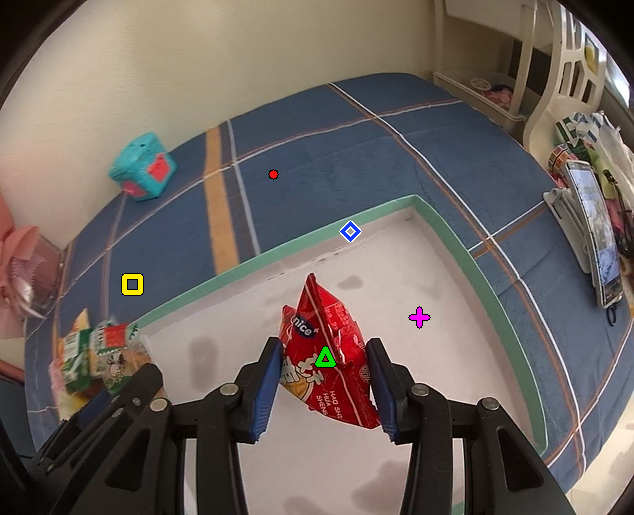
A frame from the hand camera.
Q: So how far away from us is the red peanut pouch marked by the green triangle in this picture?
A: About 0.095 m
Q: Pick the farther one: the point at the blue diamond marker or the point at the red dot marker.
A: The point at the red dot marker
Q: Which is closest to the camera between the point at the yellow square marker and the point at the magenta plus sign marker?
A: The point at the magenta plus sign marker
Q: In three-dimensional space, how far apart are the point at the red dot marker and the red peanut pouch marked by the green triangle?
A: About 0.223 m
